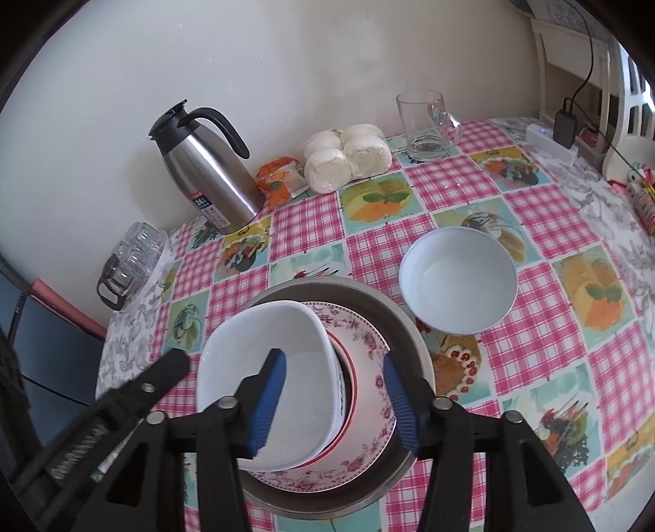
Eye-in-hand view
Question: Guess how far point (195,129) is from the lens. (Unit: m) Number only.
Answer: 0.319

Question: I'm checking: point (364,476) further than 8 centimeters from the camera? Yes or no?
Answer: Yes.

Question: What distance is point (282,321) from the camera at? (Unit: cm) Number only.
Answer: 16.9

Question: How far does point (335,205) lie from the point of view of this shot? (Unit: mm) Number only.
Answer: 387

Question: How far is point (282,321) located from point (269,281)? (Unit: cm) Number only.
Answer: 20.1

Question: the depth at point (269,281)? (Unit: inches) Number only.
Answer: 14.2

